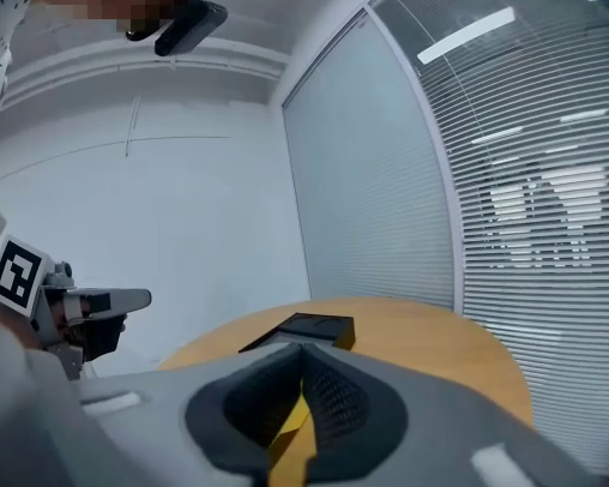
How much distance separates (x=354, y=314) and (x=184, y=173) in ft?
5.587

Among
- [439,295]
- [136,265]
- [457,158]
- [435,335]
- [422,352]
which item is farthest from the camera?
[136,265]

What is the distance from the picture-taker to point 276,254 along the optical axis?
1713mm

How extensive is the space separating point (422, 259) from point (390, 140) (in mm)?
583

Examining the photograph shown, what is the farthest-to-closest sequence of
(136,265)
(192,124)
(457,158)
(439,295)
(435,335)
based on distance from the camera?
1. (192,124)
2. (136,265)
3. (439,295)
4. (457,158)
5. (435,335)

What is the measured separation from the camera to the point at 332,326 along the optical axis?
1.570 ft

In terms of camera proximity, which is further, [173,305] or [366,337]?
[173,305]

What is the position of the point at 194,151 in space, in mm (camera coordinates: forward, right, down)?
(1435, -1007, -860)

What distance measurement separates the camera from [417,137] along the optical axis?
0.661m

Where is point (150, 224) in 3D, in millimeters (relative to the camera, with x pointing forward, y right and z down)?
(1203, -1244, -166)

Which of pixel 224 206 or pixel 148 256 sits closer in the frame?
pixel 148 256

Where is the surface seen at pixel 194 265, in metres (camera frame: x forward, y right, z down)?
(1.347, -0.903, 0.175)

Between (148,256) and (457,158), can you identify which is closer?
(457,158)

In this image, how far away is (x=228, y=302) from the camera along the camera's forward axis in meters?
1.441

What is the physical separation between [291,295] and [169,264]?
1121 mm

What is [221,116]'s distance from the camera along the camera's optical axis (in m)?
1.585

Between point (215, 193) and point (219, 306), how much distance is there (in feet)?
3.246

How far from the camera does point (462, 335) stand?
0.380 m

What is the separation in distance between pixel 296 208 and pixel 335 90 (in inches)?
37.53

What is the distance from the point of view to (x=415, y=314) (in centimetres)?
58.2

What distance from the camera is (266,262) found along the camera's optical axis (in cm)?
165.8

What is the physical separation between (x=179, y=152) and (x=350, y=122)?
4.805 ft

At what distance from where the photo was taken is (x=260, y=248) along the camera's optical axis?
1646 mm
